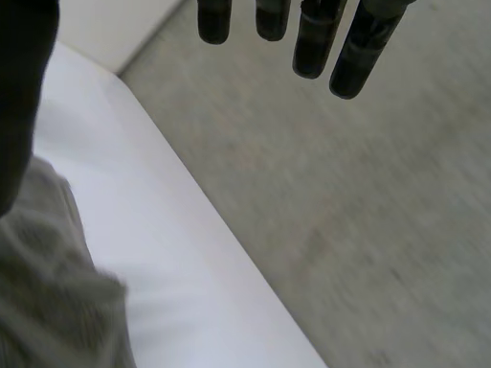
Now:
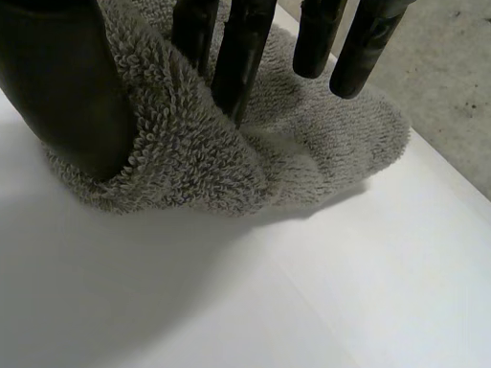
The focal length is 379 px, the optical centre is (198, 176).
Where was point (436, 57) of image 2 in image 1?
[351, 297]
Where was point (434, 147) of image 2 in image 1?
out of view
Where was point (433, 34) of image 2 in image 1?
[348, 274]
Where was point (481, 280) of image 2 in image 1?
out of view
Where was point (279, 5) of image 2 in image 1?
[213, 205]
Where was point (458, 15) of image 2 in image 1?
[370, 263]
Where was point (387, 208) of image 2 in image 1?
out of view
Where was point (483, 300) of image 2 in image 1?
out of view
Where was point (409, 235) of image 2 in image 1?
out of view
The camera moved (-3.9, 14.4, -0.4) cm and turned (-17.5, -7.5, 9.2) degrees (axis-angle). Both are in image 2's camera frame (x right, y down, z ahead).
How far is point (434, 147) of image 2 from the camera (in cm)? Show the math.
Match in image 1: out of view, so can't triangulate
Depth by eye ≈ 58.2 cm
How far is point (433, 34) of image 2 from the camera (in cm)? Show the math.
Match in image 1: (348, 274)
Lens distortion: small
Corrected for the turn = (348, 274) rotated by (17.5, 7.5, -9.2) degrees = (410, 129)
Shift in y = 129 - 34 = 95 px
Pixels from centre = 129 - 176 = -47 px
Depth = (focal length · move down - pixels from centre · move ahead) / shift = (379 · 14.4 - (-47) · (-0.4)) / 95 = (5457.6 - 18.8) / 95 = 5438.8 / 95 = 57.3 cm
